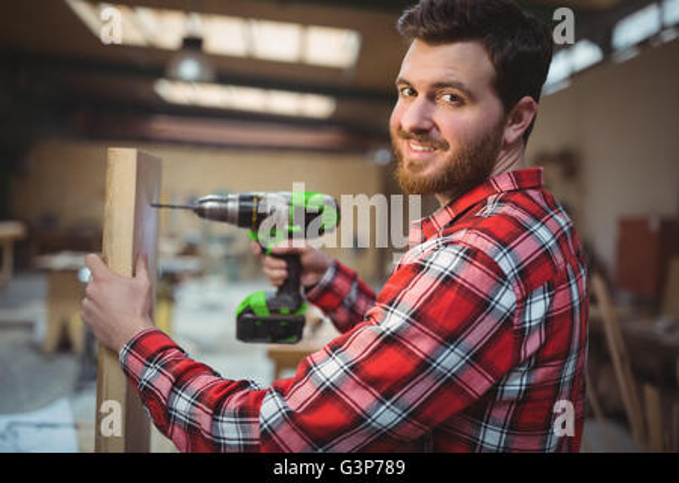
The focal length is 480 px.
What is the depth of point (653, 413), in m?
1.596
